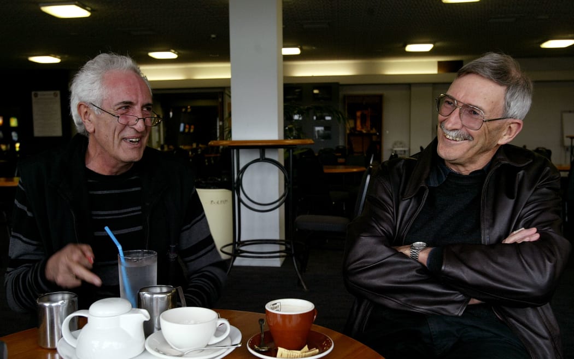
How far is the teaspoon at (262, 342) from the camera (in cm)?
99.6
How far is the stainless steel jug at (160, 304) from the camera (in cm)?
104.5
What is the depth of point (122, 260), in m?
1.101
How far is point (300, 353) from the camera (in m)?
0.955
